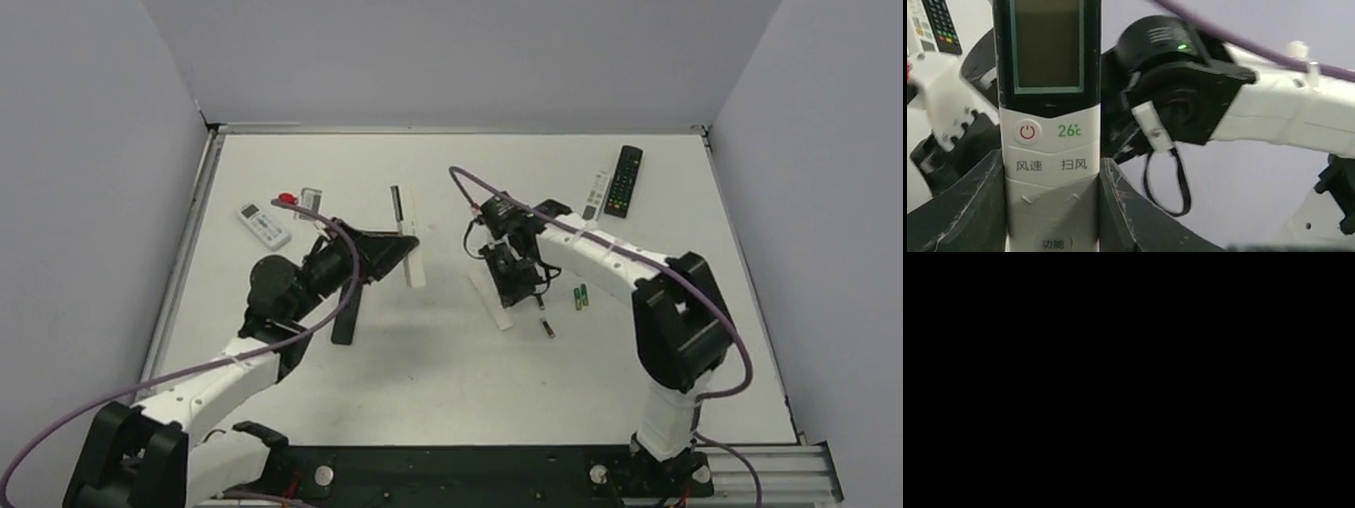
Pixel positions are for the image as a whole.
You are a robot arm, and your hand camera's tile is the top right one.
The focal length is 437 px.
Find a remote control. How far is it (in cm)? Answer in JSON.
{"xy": [1053, 121], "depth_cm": 12.4}
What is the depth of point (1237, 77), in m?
0.26
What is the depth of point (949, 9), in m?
0.74
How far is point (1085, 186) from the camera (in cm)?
13.3
